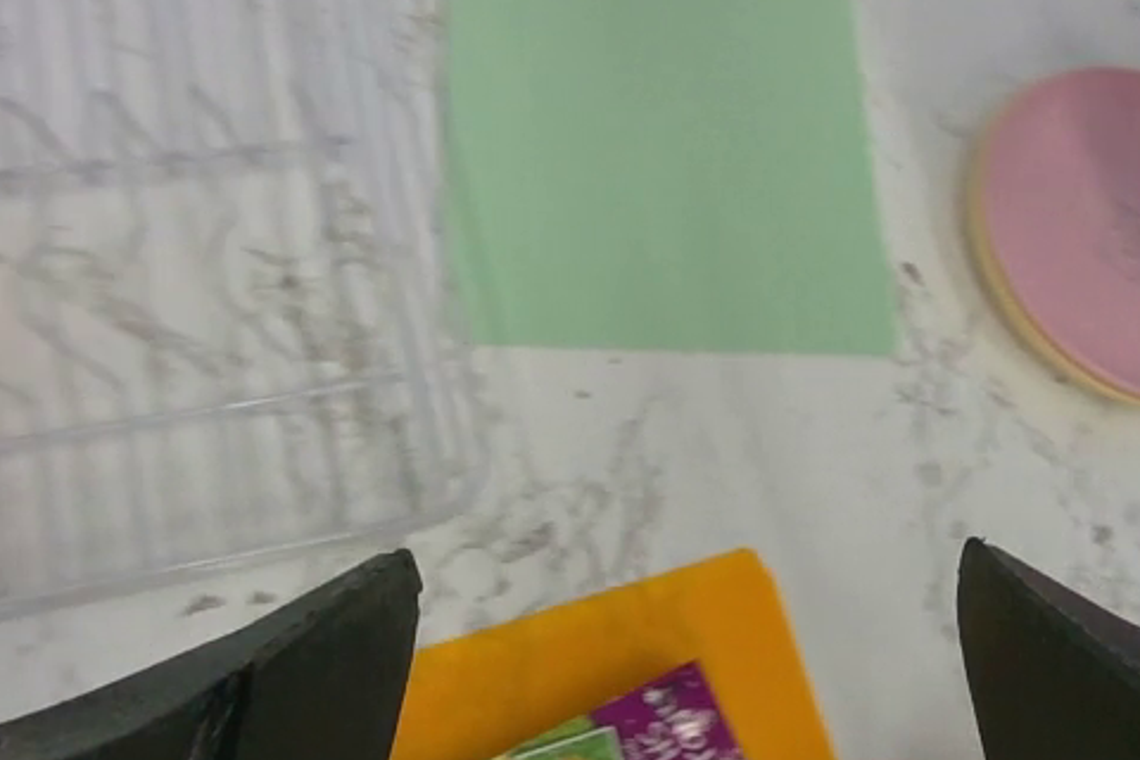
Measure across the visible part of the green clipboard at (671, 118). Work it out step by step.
Actual span ≈ 21.5 cm
Opposite edges: (447, 118), (863, 118)
Span in the image = 863 − 447 = 416 px
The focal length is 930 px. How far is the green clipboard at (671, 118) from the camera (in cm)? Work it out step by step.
Distance = focal length × actual span ÷ span in the image = 930 × 21.5 ÷ 416 = 48.1 cm
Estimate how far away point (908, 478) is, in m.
0.445
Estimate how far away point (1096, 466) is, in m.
0.474
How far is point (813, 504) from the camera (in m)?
0.429
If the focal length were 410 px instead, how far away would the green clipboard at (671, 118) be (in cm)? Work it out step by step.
Distance = focal length × actual span ÷ span in the image = 410 × 21.5 ÷ 416 = 21.2 cm
